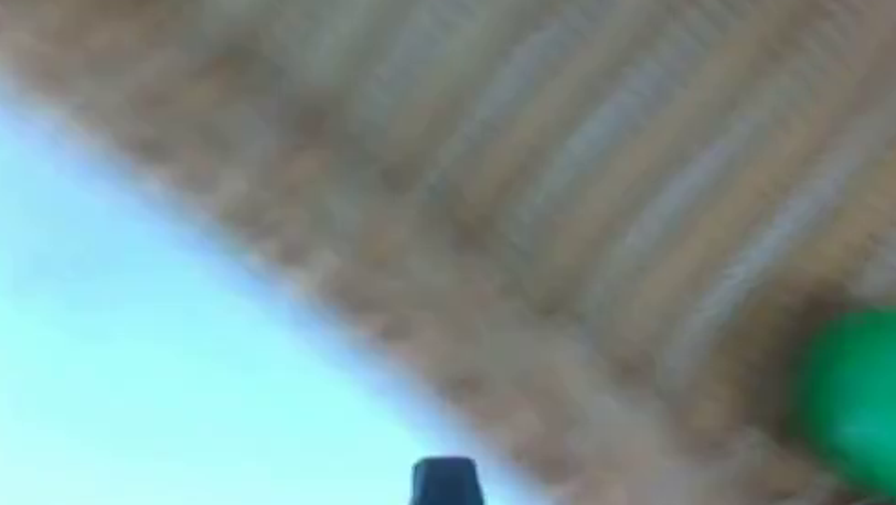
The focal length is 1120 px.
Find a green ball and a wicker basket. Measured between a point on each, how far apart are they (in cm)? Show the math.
Green ball: at (867, 396), depth ≈ 25.5 cm
Wicker basket: at (544, 61), depth ≈ 27.7 cm
Gap in the image plane ≈ 10.5 cm
Depth gap = 27.7 − 25.5 = 2.2 cm
Distance = √(gap in the image plane² + depth gap²) = √(10.5² + 2.2²) = 10.7 cm
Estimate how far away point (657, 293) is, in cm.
27.8
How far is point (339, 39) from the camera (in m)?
0.28
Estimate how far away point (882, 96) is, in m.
0.28
